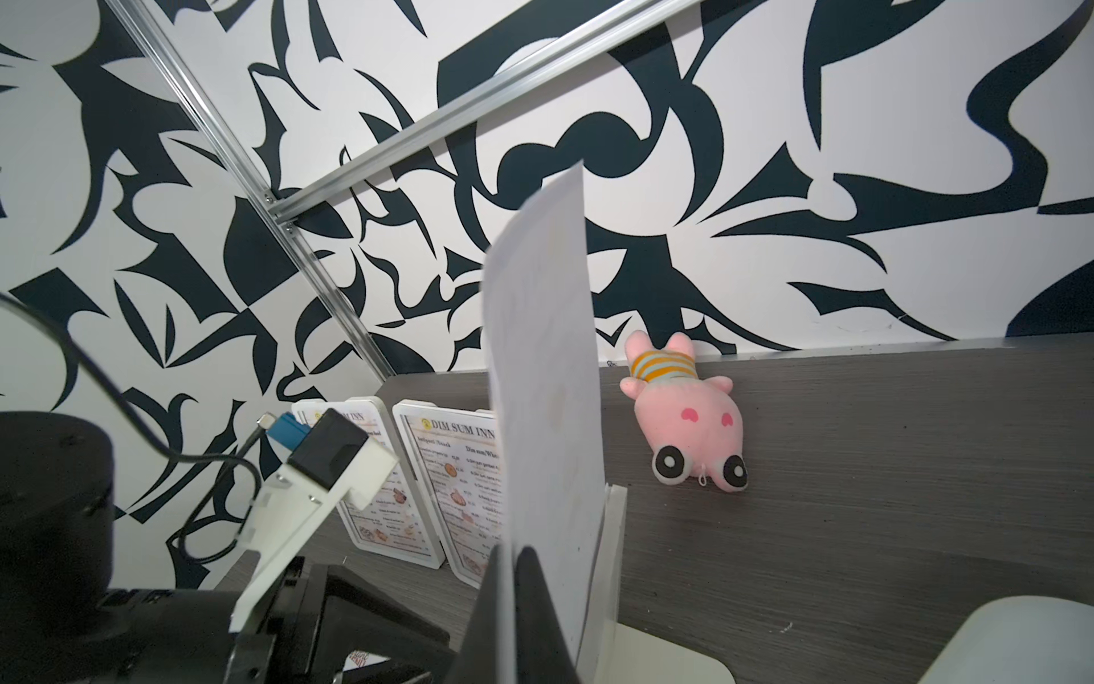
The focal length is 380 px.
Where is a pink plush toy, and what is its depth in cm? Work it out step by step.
Pixel: (685, 409)
Endpoints: (639, 423), (731, 399)
Apparent span = √((731 - 639)² + (423 - 399)²) = 95 px
Physical span ≈ 9.7 cm
Depth = focal length · physical span / apparent span = 380 · 9.7 / 95 = 38.8 cm
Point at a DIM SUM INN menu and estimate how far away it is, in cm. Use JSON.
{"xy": [450, 440], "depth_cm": 34.3}
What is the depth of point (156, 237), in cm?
62.9
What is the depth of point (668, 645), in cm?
32.2
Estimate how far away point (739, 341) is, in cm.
55.8
